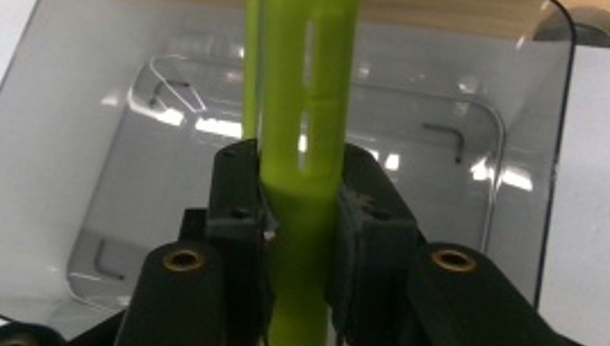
camera to the surface at 517,237 distance pls
(in cm)
Answer:
About 25.8 centimetres
The surface at 483,17 — depth? (in cm)
Answer:
About 21.2 centimetres
In terms of distance to the camera, which is greater: the surface at 10,119 or the surface at 69,121?
Answer:
The surface at 69,121
How far away does the surface at 449,87 sit from the point where this was shot? (in cm)
Answer:
About 28.6 centimetres
Check: the surface at 433,199 nearer than 18 centimetres to camera?
Answer:
No
how far apart the surface at 517,237 and the surface at 483,17
(in cm)
Answer:
About 11.0 centimetres
